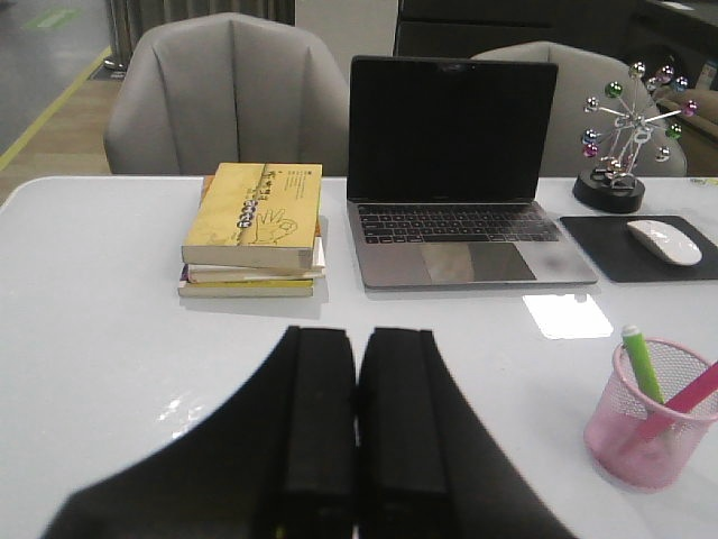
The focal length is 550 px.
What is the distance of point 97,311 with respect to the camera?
1.963 ft

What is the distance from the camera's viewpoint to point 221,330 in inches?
23.19

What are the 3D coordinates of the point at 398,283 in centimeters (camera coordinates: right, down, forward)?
(4.7, 4.7, 66.7)

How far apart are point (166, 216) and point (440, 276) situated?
0.39 meters

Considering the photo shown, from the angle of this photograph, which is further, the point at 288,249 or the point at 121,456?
the point at 288,249

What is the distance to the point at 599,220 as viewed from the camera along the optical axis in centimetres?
85.0

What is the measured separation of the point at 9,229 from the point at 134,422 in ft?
1.25

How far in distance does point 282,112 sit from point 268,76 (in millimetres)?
72

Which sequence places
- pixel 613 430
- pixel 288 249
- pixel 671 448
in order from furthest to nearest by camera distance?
pixel 288 249 > pixel 613 430 > pixel 671 448

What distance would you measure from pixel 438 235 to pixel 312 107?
0.46m

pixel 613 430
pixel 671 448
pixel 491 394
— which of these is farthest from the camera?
pixel 491 394

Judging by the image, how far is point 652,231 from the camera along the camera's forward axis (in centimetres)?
78.6

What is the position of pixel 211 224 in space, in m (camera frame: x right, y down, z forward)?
(-0.174, -0.024, 0.647)

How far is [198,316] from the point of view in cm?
60.5

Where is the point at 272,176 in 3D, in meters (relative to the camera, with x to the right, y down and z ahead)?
(-0.120, -0.092, 0.751)

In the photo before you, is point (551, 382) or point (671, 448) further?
point (551, 382)

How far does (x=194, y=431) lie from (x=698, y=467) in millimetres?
553

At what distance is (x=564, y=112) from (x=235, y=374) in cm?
86.6

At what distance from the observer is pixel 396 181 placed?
82.8cm

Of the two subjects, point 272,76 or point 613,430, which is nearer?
point 613,430

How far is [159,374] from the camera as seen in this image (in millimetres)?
532

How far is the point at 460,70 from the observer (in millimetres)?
767

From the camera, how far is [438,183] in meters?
0.84
